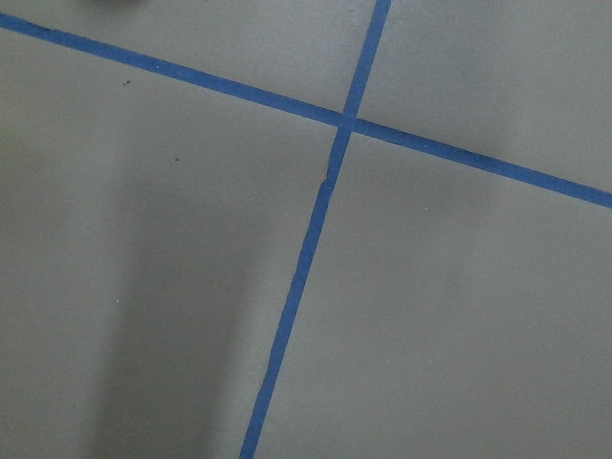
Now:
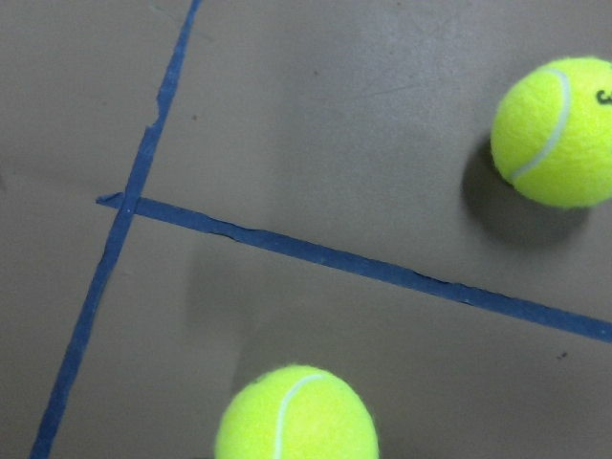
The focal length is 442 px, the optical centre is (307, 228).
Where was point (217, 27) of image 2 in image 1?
out of view
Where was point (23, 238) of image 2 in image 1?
out of view
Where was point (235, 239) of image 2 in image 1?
out of view
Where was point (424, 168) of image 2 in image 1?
out of view
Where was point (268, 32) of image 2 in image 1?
out of view
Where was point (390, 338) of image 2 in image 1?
[11, 71]
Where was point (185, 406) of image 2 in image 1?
out of view
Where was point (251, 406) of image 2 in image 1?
out of view
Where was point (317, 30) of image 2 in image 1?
out of view
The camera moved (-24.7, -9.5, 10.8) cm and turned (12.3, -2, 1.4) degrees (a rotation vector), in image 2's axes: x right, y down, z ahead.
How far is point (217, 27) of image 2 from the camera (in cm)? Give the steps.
In image 1: out of view, so can't triangulate
Depth ≈ 26.6 cm
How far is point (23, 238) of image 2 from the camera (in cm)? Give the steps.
In image 1: out of view, so can't triangulate
Depth ≈ 24.9 cm
